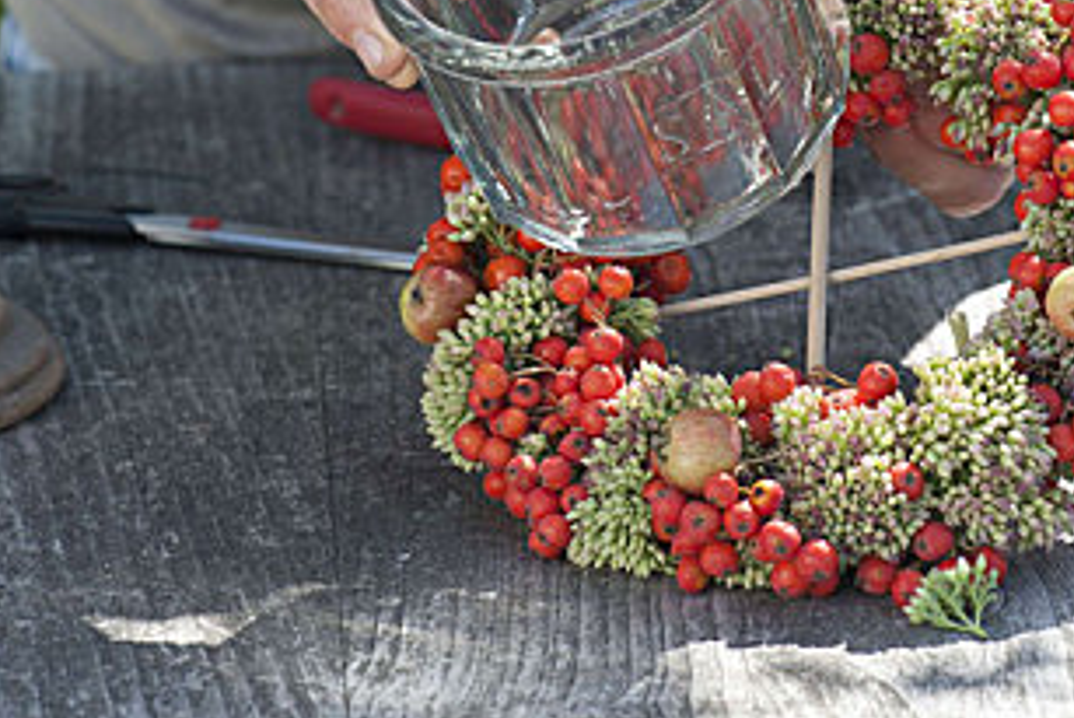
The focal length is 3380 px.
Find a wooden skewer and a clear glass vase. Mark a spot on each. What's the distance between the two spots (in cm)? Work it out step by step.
Wooden skewer: at (848, 274), depth ≈ 102.1 cm
Clear glass vase: at (620, 5), depth ≈ 99.7 cm
Gap in the image plane ≈ 10.6 cm
Depth gap = 102.1 - 99.7 = 2.4 cm
Distance = sqrt(gap in the image plane^2 + depth gap^2) = sqrt(10.6^2 + 2.4^2) = 10.9 cm
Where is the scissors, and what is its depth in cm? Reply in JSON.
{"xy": [124, 222], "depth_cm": 115.9}
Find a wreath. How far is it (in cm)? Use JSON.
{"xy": [862, 436], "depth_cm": 94.9}
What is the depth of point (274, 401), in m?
1.058
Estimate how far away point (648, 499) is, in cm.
95.5
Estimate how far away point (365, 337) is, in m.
1.097
